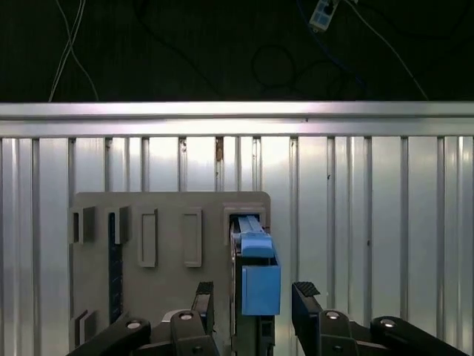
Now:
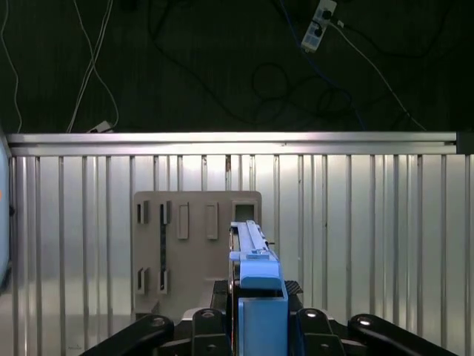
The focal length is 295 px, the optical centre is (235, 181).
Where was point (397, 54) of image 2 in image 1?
[419, 35]
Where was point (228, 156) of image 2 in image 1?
[219, 138]
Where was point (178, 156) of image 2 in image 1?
[143, 139]
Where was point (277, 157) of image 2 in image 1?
[294, 140]
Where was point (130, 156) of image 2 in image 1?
[69, 138]
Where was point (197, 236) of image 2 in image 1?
[171, 263]
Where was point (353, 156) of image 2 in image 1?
[412, 139]
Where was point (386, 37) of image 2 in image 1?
[407, 15]
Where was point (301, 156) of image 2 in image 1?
[332, 138]
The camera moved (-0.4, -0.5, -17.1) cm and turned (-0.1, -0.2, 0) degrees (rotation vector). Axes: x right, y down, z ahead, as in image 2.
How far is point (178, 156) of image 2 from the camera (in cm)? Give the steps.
Same point in image 1: (143, 139)
Lens distortion: small
Corrected for the turn = (143, 139) rotated by (0.1, 0.2, 0) degrees = (144, 139)
Disparity in x = 144 − 178 = -34 px
Pixels from centre = 144 − 235 = -91 px
Depth = (focal length × move right − pixels from centre × move ahead) / disparity = (295 × (-0.4) − (-91) × (-17.1)) / (-34) = (-118 − 1556.1) / (-34) = -1674.1 / (-34) = 49.2 cm
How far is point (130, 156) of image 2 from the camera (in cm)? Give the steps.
Same point in image 1: (69, 138)
Lens distortion: small
Corrected for the turn = (69, 138) rotated by (0.1, 0.2, 0) degrees = (70, 138)
Disparity in x = 70 − 130 = -60 px
Pixels from centre = 70 − 235 = -165 px
Depth = (focal length × move right − pixels from centre × move ahead) / disparity = (295 × (-0.4) − (-165) × (-17.1)) / (-60) = (-118 − 2821.5) / (-60) = -2939.5 / (-60) = 49.0 cm
